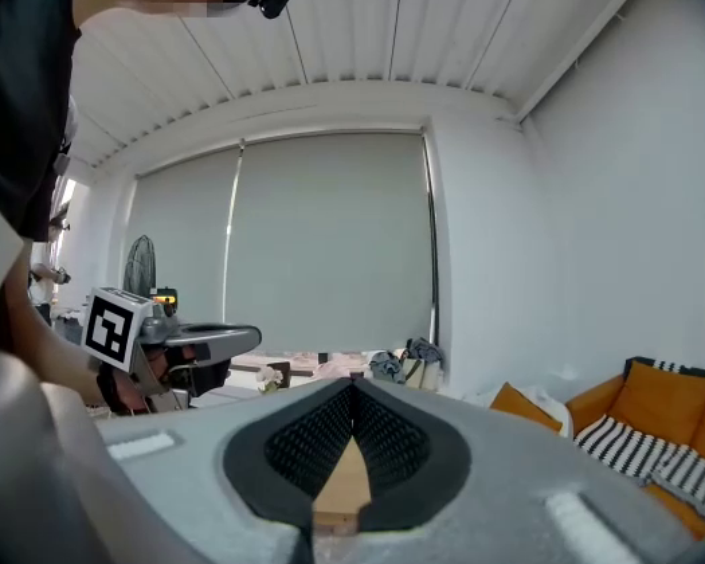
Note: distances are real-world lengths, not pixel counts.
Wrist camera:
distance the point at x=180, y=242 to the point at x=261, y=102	1.50m
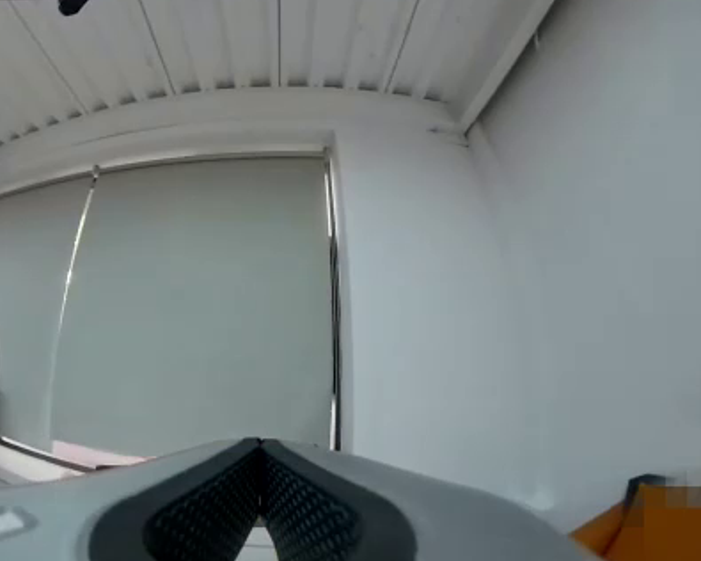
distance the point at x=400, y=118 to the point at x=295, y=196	0.89m
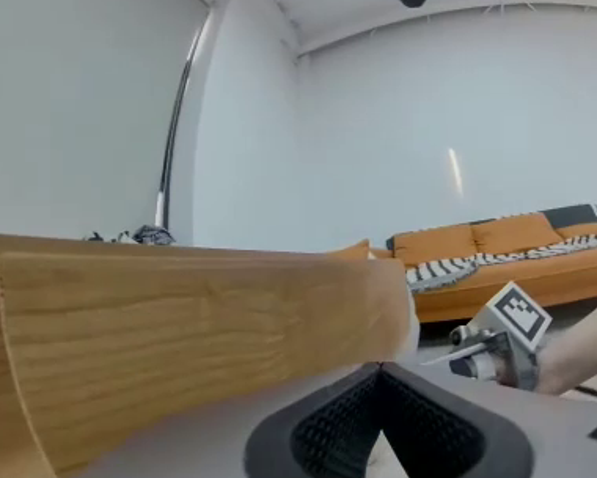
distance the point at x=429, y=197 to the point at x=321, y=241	0.91m
